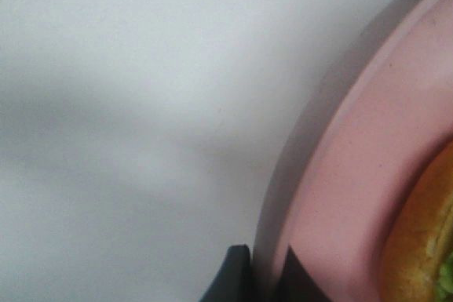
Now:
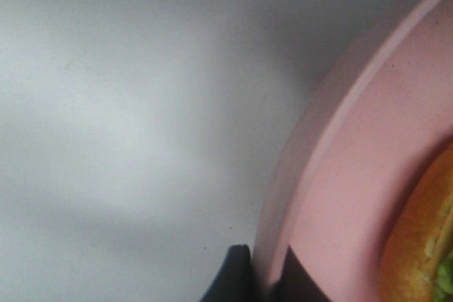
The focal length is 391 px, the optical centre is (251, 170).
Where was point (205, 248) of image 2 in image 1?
out of view
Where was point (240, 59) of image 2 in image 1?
out of view
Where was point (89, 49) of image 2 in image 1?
out of view
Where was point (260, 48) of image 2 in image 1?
out of view
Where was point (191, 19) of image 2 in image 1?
out of view
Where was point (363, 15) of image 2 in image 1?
out of view
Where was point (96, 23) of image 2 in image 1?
out of view
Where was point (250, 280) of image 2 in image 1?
on the gripper
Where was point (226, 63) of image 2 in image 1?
out of view
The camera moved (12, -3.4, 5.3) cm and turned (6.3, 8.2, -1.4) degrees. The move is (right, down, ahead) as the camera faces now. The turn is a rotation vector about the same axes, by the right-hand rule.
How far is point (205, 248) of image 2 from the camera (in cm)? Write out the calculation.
Match in image 1: out of view, so can't triangulate
Estimated depth ≈ 20.6 cm
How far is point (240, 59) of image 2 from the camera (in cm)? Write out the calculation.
Match in image 1: out of view, so can't triangulate
Estimated depth ≈ 18.1 cm
